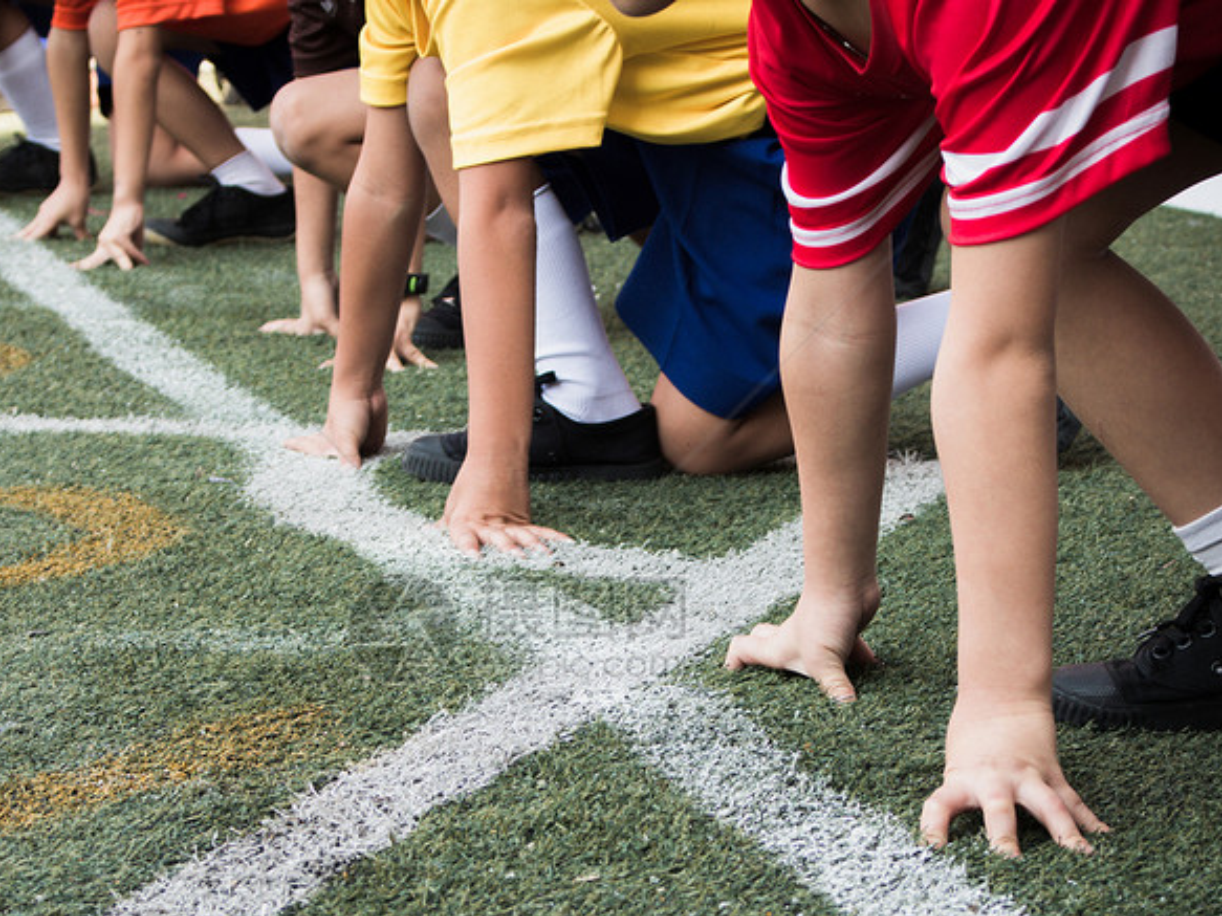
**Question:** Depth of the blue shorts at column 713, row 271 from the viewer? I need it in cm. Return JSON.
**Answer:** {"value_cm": 213}

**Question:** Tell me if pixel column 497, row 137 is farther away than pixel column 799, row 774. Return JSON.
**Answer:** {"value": true}

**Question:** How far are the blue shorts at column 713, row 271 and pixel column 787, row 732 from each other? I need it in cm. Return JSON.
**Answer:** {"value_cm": 64}

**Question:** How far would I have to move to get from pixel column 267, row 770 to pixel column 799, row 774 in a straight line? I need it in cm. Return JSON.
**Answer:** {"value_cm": 33}

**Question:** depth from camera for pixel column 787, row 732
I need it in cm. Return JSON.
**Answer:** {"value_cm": 160}

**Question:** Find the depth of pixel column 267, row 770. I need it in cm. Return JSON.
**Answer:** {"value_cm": 157}

